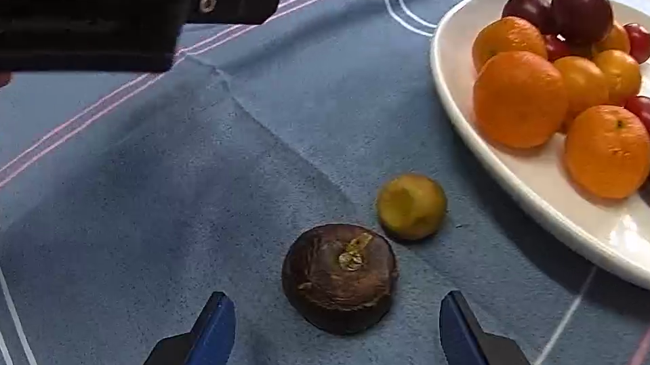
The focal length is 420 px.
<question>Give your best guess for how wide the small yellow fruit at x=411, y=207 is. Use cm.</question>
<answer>2.8</answer>
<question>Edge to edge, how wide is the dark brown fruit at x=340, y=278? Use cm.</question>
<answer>4.0</answer>
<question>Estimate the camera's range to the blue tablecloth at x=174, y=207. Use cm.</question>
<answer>18.6</answer>
